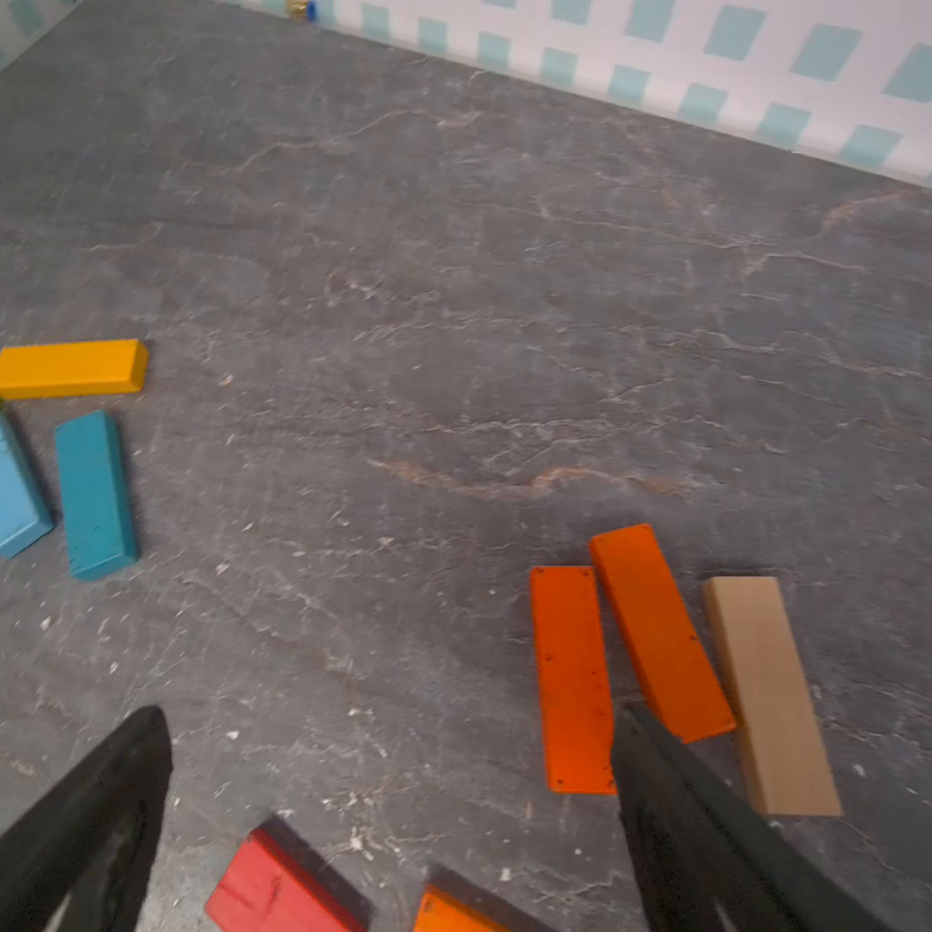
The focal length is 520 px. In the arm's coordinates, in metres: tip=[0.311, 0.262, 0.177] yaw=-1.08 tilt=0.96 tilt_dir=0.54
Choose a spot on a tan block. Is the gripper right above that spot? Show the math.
Tan block: at (771, 693)
Going straight down, the gripper lands at: (416, 752)
Error right in the image: about 0.157 m
Error up in the image: about 0.022 m
Image right, in the arm's axes = (cos(yaw), sin(yaw)) = (cos(-1.08), sin(-1.08)) = (0.471, -0.882)
Image up, in the arm's axes = (-sin(yaw), cos(yaw)) = (0.882, 0.471)
Move = error right * image right + error up * image up = 0.157 * (0.471, -0.882) + 0.022 * (0.882, 0.471) = (0.093, -0.128) m
Goal = tip + move = (0.311, 0.262) + (0.093, -0.128) = (0.404, 0.134) m
Distance to move = sqrt(0.093^2 + (-0.128)^2) = 0.158 m
Lined up (within 0.02 m)? 0.158 >= 0.02, so no
